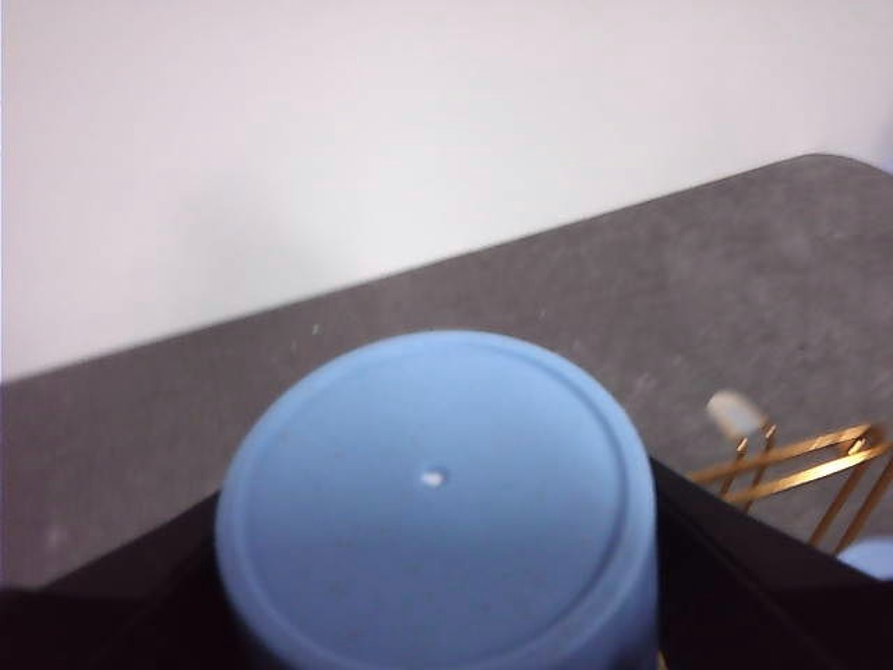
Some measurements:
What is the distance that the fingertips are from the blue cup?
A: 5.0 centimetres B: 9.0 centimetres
A: 5.0 centimetres
